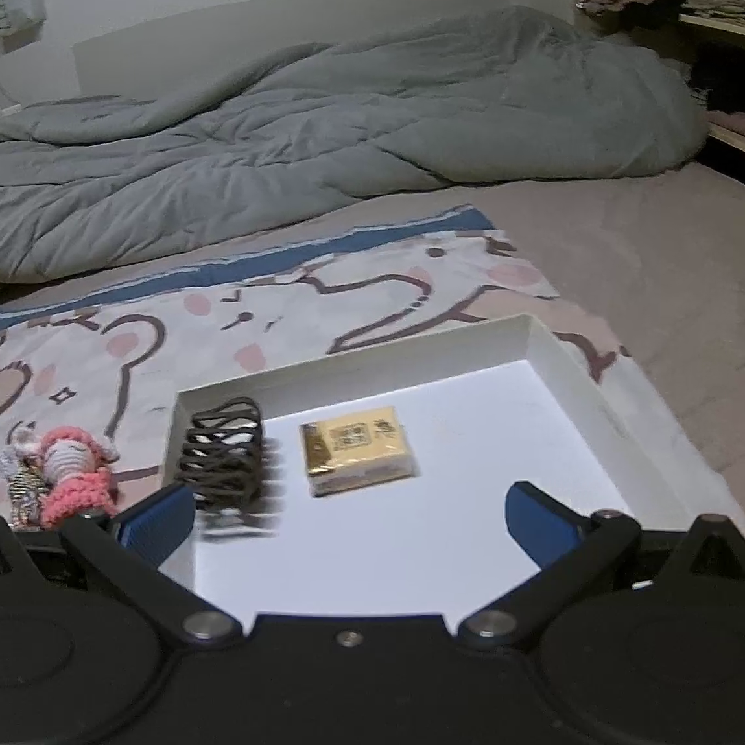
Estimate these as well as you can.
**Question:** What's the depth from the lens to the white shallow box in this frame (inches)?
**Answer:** It's roughly 16.2 in from the lens.

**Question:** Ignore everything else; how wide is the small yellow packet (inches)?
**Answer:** About 2.9 in, judging by the image.

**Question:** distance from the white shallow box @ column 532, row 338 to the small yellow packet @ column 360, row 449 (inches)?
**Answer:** I get 7.4 in.

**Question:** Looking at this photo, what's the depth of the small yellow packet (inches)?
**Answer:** The camera is 13.4 in from the small yellow packet.

